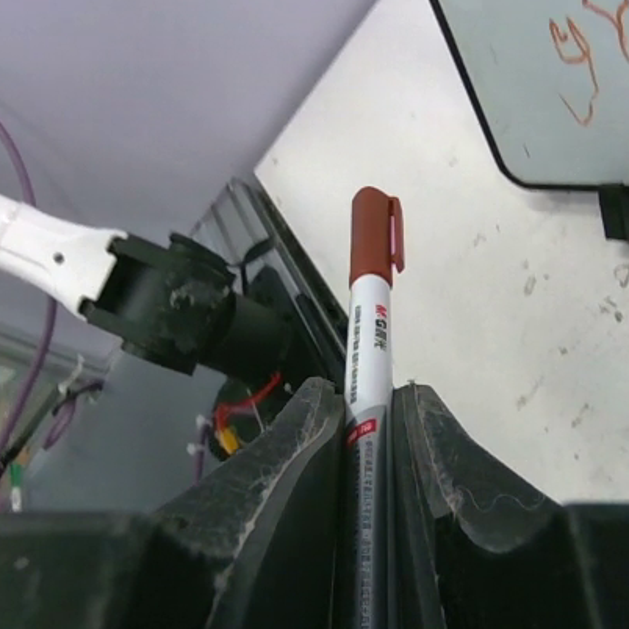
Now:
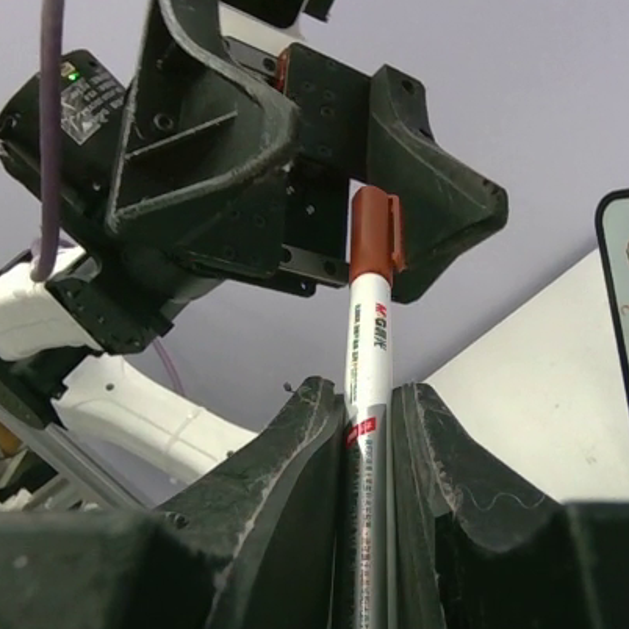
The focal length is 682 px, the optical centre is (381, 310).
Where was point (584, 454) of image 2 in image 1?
[445, 158]
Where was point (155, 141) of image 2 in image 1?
out of view
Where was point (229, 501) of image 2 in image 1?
on the gripper
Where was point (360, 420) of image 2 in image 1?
moved
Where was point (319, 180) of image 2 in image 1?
out of view
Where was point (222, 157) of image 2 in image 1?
out of view
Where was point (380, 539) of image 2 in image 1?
moved
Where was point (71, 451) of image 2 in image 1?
out of view
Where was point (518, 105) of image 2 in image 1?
out of view
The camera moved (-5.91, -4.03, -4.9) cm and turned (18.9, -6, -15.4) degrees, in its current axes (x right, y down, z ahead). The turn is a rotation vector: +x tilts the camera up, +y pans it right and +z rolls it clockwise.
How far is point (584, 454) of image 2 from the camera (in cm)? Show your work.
Same point in image 1: (445, 158)
Lens distortion: small
Without the rotation = (445, 158) rotated by (-18.9, 6, 15.4) degrees = (525, 415)
Parallax in x = 525 - 584 = -59 px
Pixels from centre = 525 - 381 = 144 px
Depth = (focal length * move right - pixels from centre * move ahead) / parallax = (682 * (-5.91) - 144 * (-4.9)) / (-59) = (-4030.62 - (-705.6)) / (-59) = -3325.02 / (-59) = 56.4 cm
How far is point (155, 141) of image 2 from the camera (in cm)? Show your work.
Same point in image 1: out of view, so can't triangulate
Depth by eye: about 21.8 cm
